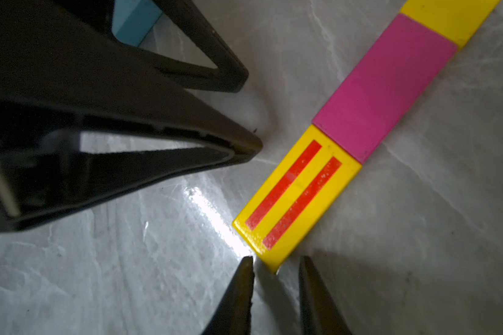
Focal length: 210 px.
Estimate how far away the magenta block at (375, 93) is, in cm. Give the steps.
True size ≈ 6.0 cm
Endpoints: (336, 142), (430, 29)
Size in pixels = sqrt((430 - 336)^2 + (142 - 29)^2) = 147 px
Distance from the camera = focal length * true size / size in pixels = 210 * 6.0 / 147 = 8.6 cm
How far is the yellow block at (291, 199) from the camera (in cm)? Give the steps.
True size ≈ 5.6 cm
Endpoints: (252, 248), (337, 145)
Size in pixels = sqrt((337 - 252)^2 + (248 - 145)^2) = 134 px
Distance from the camera = focal length * true size / size in pixels = 210 * 5.6 / 134 = 8.8 cm
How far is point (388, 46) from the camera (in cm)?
9.1
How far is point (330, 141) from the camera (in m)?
0.091
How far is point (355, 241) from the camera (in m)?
0.096
